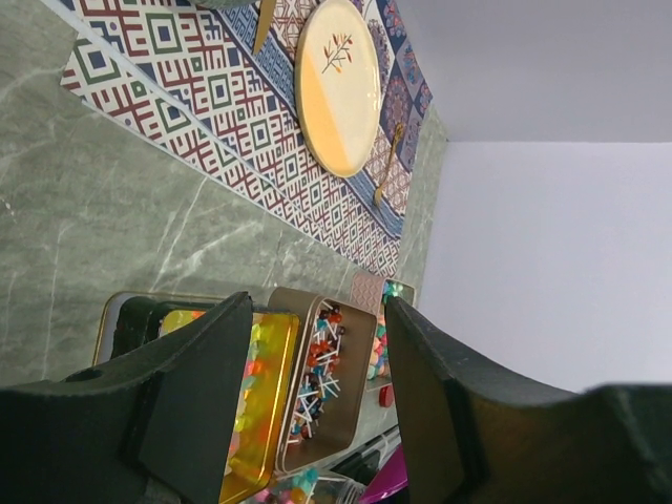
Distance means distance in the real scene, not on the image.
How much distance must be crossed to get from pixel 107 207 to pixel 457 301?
849 millimetres

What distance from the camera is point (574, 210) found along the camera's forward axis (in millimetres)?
900

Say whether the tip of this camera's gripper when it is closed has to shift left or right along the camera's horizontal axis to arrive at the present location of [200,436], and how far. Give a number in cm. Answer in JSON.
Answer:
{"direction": "left", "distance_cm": 2.6}

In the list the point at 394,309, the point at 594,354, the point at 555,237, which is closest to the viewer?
the point at 394,309

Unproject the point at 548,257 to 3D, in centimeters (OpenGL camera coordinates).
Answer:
(47.6, -0.7, -90.9)

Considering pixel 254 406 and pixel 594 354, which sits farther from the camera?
pixel 594 354

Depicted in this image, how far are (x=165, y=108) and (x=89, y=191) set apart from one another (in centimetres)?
8.5

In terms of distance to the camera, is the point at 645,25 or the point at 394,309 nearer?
the point at 394,309

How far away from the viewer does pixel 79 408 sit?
5.1 centimetres

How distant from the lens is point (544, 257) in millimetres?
912

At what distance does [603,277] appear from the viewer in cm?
85.6

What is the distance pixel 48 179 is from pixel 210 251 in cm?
14.2

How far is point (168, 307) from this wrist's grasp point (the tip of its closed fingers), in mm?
151

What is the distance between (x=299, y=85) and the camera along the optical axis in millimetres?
426

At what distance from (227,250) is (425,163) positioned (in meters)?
0.613

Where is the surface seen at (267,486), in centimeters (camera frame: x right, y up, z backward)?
(-6.5, -22.3, -39.1)

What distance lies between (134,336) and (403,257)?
627 mm

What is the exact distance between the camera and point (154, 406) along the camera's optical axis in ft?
0.237

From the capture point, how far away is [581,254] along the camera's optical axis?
2.890 ft

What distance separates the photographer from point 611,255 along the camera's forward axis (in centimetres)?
85.6

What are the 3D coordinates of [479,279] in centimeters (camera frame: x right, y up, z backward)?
(34.1, -5.9, -96.6)

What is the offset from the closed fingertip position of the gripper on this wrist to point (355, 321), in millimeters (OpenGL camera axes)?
(36, -78, -440)

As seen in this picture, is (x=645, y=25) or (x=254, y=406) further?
(x=645, y=25)

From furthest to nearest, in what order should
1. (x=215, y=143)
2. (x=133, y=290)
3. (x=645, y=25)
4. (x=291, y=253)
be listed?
(x=645, y=25) > (x=291, y=253) > (x=215, y=143) > (x=133, y=290)

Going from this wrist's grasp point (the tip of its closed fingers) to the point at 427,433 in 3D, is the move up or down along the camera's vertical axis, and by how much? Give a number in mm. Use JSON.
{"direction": "down", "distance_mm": 20}

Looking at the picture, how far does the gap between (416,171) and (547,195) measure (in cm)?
33.3

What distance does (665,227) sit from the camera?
82.3 centimetres
